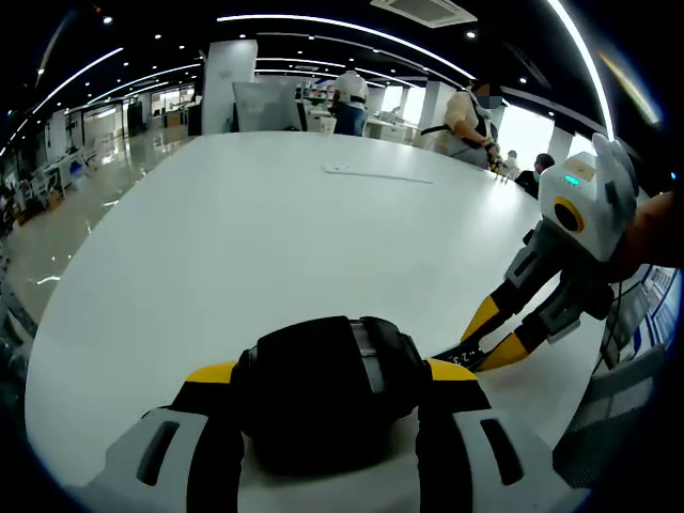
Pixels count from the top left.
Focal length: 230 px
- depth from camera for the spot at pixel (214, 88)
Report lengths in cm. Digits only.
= 280.0
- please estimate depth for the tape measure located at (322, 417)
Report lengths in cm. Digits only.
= 6.4
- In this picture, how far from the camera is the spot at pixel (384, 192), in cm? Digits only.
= 43.8
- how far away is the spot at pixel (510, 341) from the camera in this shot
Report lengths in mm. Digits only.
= 127
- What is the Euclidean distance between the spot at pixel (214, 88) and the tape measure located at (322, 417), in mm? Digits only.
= 4819
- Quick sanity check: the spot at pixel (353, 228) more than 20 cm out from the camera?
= yes
